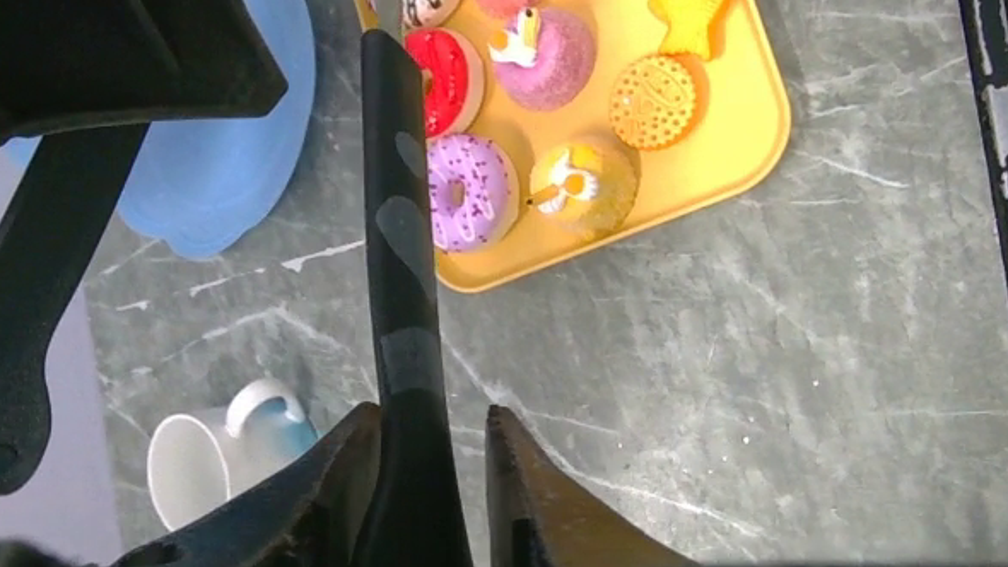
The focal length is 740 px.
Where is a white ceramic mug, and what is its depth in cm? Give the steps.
Location: (192, 467)
Endpoints: (149, 486), (300, 403)
Size in the image = sqrt((300 - 149)^2 + (486 - 403)^2) = 172 px
Physical size: about 12.0 cm
Distance from the camera = focal length * physical size / size in the image = 740 * 12.0 / 172 = 51.6 cm
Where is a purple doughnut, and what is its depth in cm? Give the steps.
Location: (474, 176)
Endpoints: (468, 136), (478, 246)
Size in the image = sqrt((478 - 468)^2 + (246 - 136)^2) = 110 px
Physical size: about 6.2 cm
Distance from the camera = focal length * physical size / size in the image = 740 * 6.2 / 110 = 41.7 cm
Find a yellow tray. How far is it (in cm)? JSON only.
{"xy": [720, 159], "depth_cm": 37.0}
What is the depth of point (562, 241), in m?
0.421
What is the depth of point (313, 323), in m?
0.538
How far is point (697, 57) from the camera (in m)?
0.371
